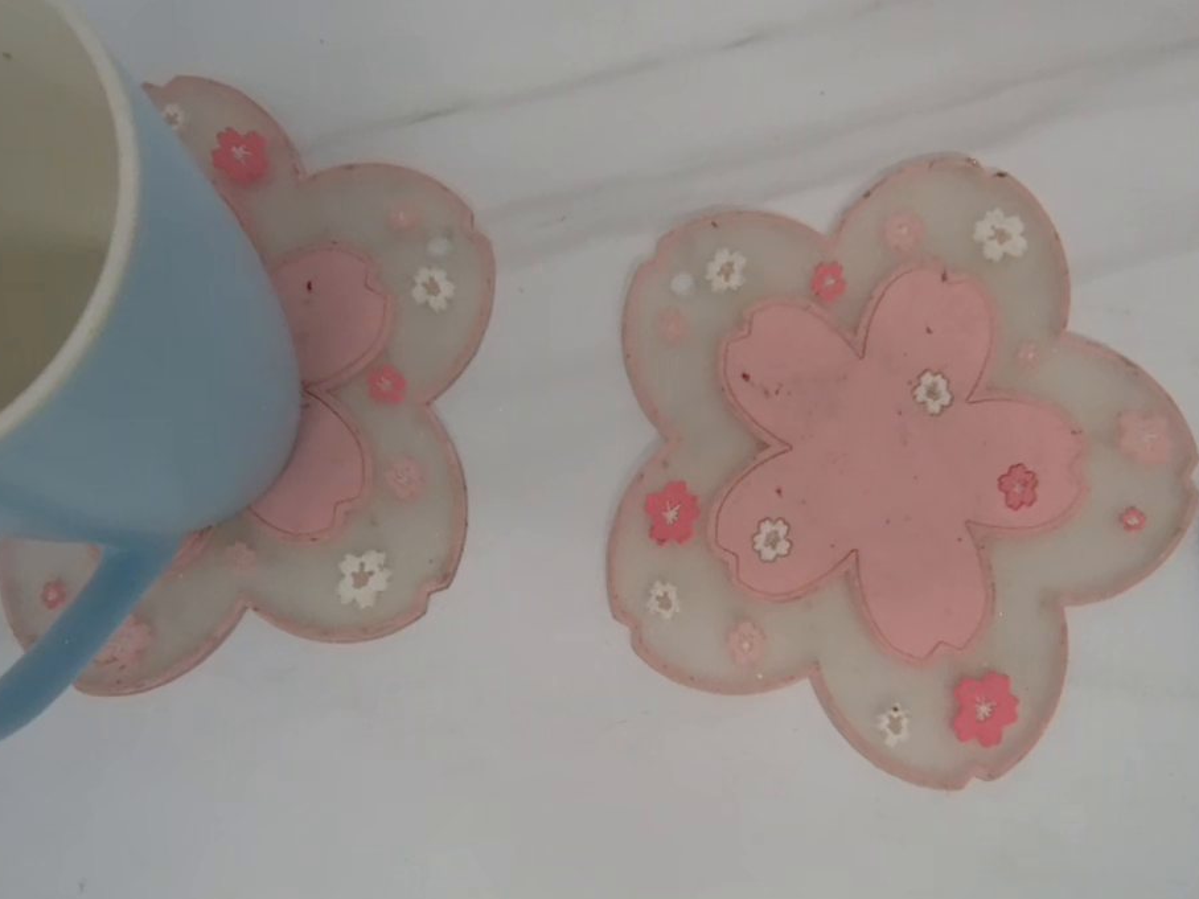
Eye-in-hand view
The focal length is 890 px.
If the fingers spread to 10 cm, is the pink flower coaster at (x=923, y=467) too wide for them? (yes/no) yes
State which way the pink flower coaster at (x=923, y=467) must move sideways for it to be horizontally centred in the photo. left
